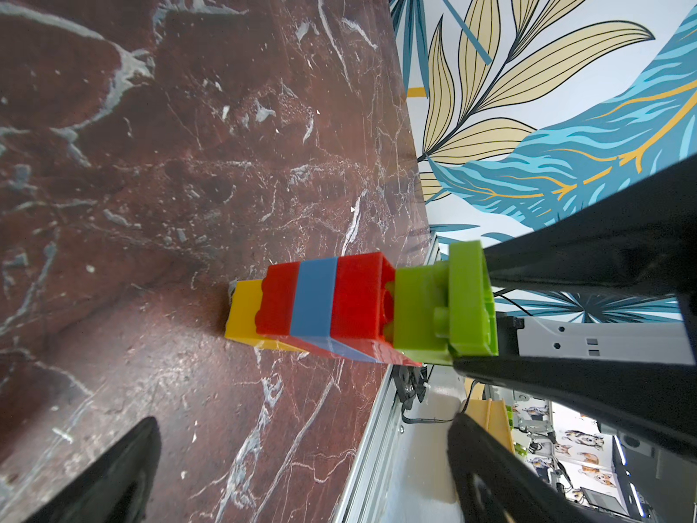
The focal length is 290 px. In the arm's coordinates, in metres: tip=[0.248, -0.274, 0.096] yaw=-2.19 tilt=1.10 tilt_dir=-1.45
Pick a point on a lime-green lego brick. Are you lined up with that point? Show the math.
Lime-green lego brick: pixel (446, 312)
Going straight down, the gripper lands at: (164, 391)
Offset right in the picture ≈ 0.019 m
Offset up in the picture ≈ 0.034 m
Picture right, in the arm's axes = (cos(yaw), sin(yaw)) = (cos(-2.19), sin(-2.19)) = (-0.580, -0.814)
Picture up, in the arm's axes = (-sin(yaw), cos(yaw)) = (0.814, -0.580)
Move = offset right * picture right + offset up * picture up = 0.019 * (-0.580, -0.814) + 0.034 * (0.814, -0.580) = (0.017, -0.035) m
Goal = tip + move = (0.248, -0.274) + (0.017, -0.035) = (0.265, -0.309) m
Length of the move = sqrt(0.017^2 + (-0.035)^2) = 0.039 m
Lined up (within 0.02 m)? 0.039 >= 0.02, so no
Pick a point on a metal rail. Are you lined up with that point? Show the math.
Metal rail: pixel (367, 434)
Going straight down, the gripper lands at: (164, 391)
Offset right in the picture ≈ 0.235 m
Offset up in the picture ≈ -0.084 m
Picture right, in the arm's axes = (cos(yaw), sin(yaw)) = (cos(-2.19), sin(-2.19)) = (-0.580, -0.814)
Picture up, in the arm's axes = (-sin(yaw), cos(yaw)) = (0.814, -0.580)
Move = offset right * picture right + offset up * picture up = 0.235 * (-0.580, -0.814) + (-0.084) * (0.814, -0.580) = (-0.205, -0.143) m
Goal = tip + move = (0.248, -0.274) + (-0.205, -0.143) = (0.043, -0.417) m
Length of the move = sqrt((-0.205)^2 + (-0.143)^2) = 0.250 m
Lined up (within 0.02 m)? 0.250 >= 0.02, so no
